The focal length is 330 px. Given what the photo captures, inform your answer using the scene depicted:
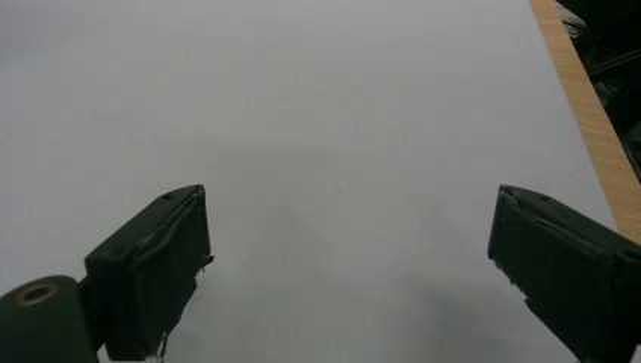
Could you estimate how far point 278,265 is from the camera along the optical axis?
122mm

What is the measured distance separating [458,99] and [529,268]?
12.9 cm

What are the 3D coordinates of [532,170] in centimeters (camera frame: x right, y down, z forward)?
(10.2, -0.5, 15.7)

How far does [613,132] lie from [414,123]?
12.3cm

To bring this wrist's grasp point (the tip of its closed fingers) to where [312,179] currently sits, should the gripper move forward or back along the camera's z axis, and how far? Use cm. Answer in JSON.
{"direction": "forward", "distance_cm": 3.4}

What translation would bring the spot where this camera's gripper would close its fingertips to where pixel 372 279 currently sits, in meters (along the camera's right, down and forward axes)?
(0.011, 0.029, 0.008)

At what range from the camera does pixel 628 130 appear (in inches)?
37.11

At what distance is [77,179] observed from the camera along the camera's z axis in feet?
0.460

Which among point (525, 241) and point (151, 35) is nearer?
point (525, 241)

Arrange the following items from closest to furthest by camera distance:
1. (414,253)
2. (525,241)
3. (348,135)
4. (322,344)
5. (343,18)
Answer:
(525,241) < (322,344) < (414,253) < (348,135) < (343,18)

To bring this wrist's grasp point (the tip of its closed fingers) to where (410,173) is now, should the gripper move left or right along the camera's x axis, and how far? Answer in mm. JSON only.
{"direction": "right", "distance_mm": 33}

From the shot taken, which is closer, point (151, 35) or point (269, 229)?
point (269, 229)

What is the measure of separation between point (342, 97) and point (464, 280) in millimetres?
110

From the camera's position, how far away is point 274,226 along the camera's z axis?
13.1 cm

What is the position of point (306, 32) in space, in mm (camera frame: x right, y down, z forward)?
(-9, -100, 220)

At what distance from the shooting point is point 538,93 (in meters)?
0.193

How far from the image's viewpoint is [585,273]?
64 mm

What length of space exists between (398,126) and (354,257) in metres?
0.077

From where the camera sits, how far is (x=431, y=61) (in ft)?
0.676

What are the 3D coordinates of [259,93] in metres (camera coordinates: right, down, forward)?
(-0.033, -0.048, 0.180)

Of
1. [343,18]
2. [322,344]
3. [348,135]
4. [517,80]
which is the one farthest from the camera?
[343,18]

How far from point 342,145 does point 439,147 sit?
4.8cm

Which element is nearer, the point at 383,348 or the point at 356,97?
the point at 383,348

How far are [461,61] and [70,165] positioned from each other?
0.221 metres

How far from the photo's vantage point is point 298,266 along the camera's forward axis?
0.122 meters

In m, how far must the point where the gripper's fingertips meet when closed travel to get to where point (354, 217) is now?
0.026

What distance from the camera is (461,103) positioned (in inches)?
7.20
